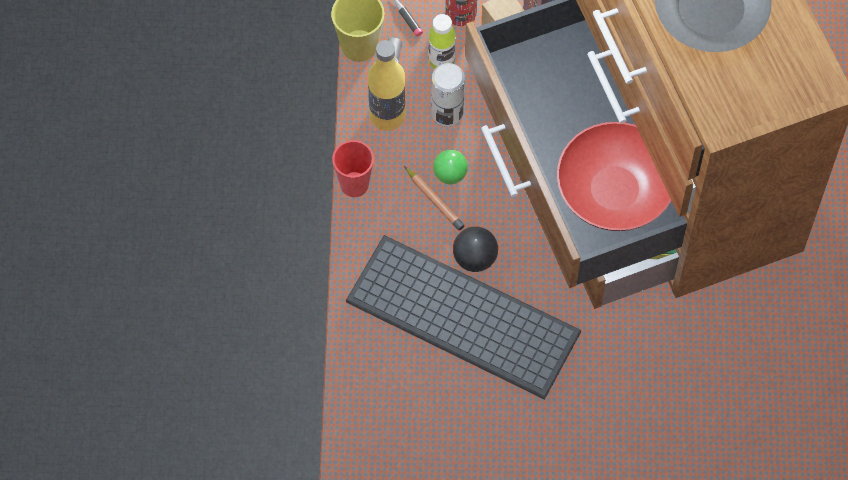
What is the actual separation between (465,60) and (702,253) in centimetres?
57.9

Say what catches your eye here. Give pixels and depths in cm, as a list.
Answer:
- keyboard (464, 316): 400.0 cm
- ball (450, 167): 406.7 cm

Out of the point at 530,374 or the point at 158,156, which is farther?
the point at 158,156

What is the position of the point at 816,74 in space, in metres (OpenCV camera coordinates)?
(0.565, -0.238, 3.597)

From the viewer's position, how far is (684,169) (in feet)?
12.021

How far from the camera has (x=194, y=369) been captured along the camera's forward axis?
16.071ft

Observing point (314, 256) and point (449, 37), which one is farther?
point (314, 256)

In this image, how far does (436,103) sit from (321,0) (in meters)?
1.201

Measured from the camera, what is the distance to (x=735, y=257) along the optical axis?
396.8 cm

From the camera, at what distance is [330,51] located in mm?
5186

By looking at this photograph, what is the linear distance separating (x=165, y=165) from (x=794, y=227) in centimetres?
159.0

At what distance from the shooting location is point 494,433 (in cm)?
393.8

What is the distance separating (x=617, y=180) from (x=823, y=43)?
469 millimetres

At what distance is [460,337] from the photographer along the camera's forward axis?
13.086 feet

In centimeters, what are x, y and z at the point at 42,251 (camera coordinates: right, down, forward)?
(-76.3, 2.3, 500.1)

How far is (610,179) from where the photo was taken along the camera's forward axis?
3949 millimetres

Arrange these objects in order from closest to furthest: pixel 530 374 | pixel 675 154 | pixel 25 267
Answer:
1. pixel 675 154
2. pixel 530 374
3. pixel 25 267

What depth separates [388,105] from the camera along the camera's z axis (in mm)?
4070
